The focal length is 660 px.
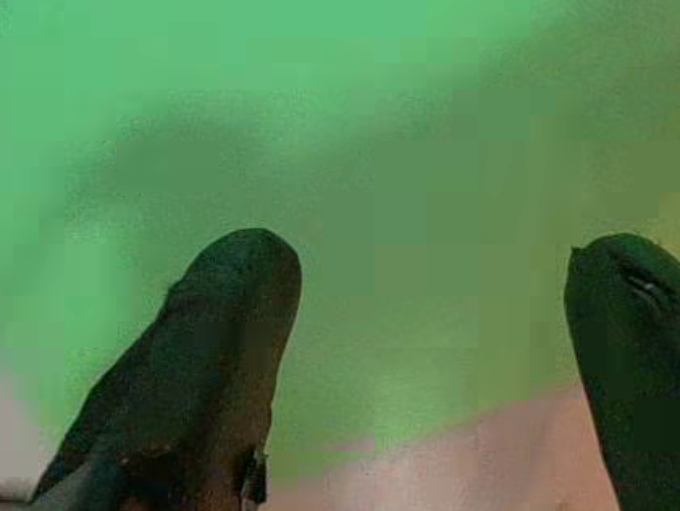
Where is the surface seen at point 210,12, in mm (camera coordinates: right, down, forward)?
(-34, -63, 169)

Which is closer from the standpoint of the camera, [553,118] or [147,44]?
[147,44]

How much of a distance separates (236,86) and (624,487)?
0.142 meters

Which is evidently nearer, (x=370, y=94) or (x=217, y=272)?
(x=217, y=272)

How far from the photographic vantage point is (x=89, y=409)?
6.7cm

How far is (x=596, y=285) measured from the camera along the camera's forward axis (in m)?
0.087

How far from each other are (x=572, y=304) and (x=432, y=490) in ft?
0.763

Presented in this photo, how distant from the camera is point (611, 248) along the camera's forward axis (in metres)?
0.087

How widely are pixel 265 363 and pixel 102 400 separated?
21mm

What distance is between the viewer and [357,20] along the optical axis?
18.0 centimetres

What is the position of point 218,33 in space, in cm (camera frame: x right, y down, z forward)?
(-3.2, -5.9, 17.2)

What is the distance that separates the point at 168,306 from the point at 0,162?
0.123 meters

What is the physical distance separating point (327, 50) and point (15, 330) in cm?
12.6

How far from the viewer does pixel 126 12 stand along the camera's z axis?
16.4 cm

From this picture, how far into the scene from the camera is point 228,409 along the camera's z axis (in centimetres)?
6.8

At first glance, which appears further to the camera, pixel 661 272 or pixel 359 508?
pixel 359 508

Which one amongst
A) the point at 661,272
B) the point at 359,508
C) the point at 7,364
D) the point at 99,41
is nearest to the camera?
the point at 661,272

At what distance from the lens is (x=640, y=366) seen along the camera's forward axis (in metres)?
0.075

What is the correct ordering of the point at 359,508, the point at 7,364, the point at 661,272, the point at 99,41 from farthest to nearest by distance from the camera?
1. the point at 359,508
2. the point at 7,364
3. the point at 99,41
4. the point at 661,272

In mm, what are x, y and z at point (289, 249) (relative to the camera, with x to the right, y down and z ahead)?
(-8, -1, 101)

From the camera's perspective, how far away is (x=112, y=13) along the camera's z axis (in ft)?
0.534

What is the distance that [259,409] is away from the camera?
80 mm
